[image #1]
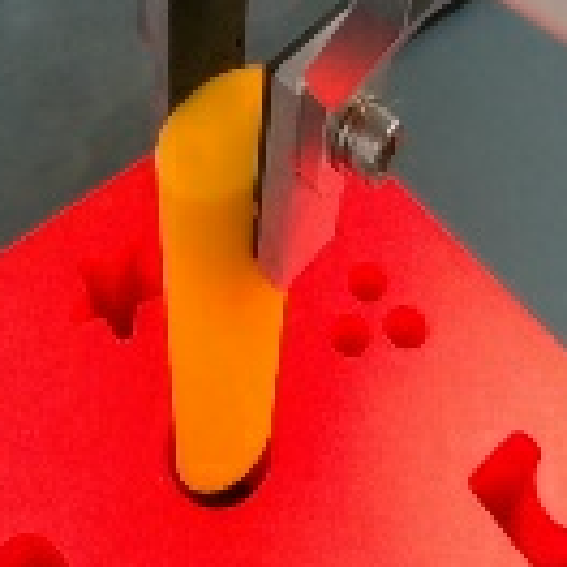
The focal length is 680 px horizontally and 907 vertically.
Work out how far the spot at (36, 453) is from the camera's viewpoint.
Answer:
approx. 21.6 cm
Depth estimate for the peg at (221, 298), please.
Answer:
approx. 14.9 cm
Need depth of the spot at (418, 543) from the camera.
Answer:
approx. 20.7 cm
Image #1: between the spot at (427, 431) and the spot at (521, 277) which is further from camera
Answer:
the spot at (521, 277)
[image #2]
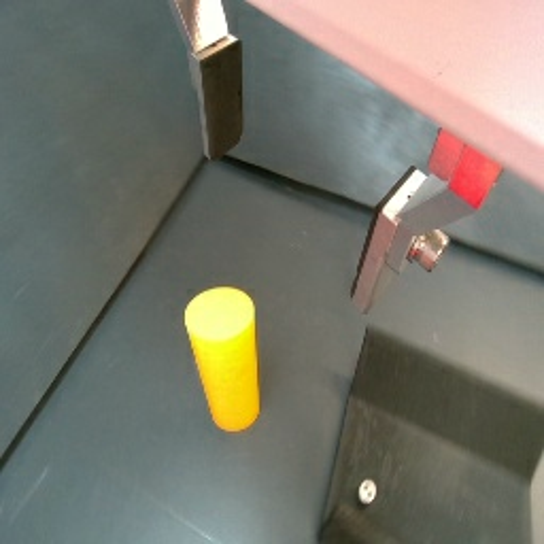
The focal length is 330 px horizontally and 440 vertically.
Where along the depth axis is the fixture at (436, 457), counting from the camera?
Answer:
approx. 22.1 cm
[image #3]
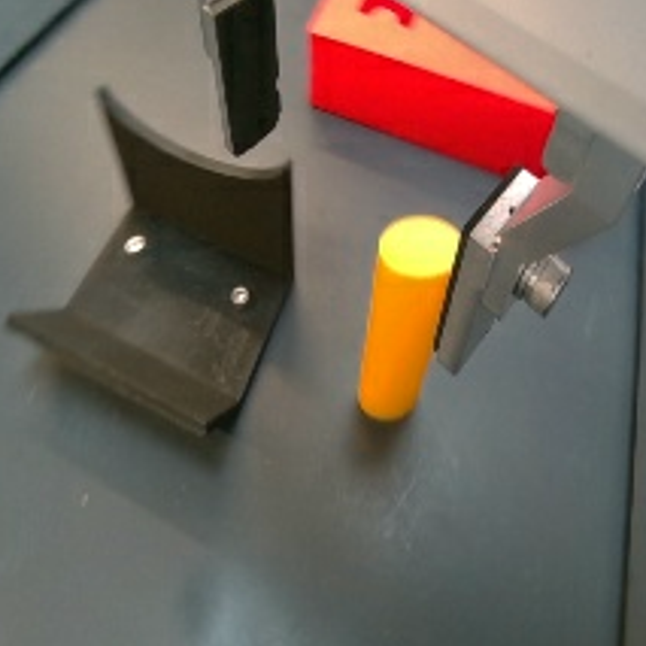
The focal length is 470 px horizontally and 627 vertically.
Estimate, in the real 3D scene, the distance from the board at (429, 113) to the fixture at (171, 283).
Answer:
approx. 20.2 cm
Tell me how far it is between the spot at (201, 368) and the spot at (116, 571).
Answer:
approx. 8.7 cm
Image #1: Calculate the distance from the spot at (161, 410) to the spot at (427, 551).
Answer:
approx. 9.2 cm
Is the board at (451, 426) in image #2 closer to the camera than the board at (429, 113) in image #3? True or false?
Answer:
true
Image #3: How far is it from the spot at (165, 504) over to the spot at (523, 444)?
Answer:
approx. 19.5 cm
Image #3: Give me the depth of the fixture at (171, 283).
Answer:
approx. 29.3 cm
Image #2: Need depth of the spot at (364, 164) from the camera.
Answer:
approx. 32.8 cm
